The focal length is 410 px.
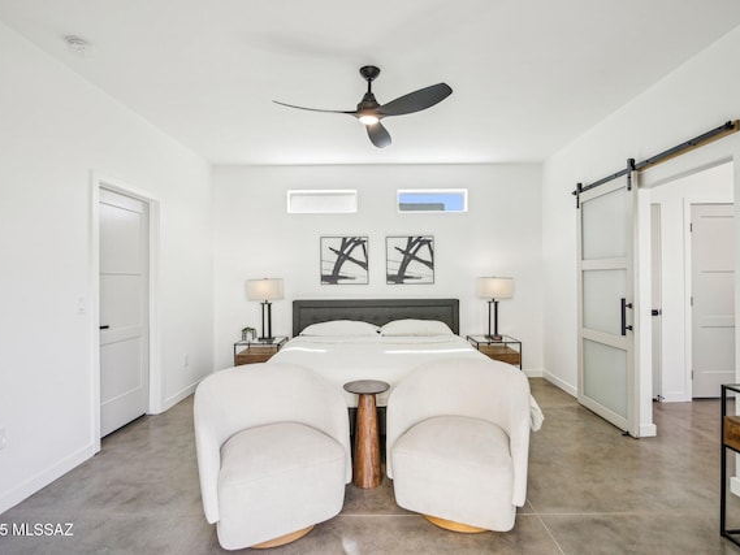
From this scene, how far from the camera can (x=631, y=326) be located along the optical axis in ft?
11.2

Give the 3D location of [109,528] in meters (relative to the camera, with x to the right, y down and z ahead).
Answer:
(-1.39, 1.34, 2.22)

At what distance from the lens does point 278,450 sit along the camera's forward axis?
208 centimetres

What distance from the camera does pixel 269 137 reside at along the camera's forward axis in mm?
4218

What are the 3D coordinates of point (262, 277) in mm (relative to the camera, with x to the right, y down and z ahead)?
(-1377, -1, 5282)

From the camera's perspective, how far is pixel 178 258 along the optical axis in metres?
4.45

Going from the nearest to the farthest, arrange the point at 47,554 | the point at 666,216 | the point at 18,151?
the point at 47,554 → the point at 18,151 → the point at 666,216

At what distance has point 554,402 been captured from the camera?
169 inches

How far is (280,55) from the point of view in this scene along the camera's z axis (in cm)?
271

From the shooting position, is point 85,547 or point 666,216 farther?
point 666,216

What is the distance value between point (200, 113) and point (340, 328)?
2526mm

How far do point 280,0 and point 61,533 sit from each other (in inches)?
119

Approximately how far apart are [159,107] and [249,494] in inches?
125

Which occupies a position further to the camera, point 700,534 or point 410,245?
point 410,245

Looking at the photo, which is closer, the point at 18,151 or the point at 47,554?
the point at 47,554

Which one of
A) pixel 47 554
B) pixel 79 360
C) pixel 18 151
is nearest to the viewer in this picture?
pixel 47 554

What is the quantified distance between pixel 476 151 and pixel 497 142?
349 millimetres

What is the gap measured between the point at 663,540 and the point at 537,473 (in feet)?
2.63

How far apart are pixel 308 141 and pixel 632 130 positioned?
3.00 m

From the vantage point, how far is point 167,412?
13.5 feet

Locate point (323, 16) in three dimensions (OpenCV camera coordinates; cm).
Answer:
(-26, -147, 232)

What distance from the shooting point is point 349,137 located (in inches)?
167

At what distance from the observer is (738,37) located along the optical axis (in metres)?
2.44
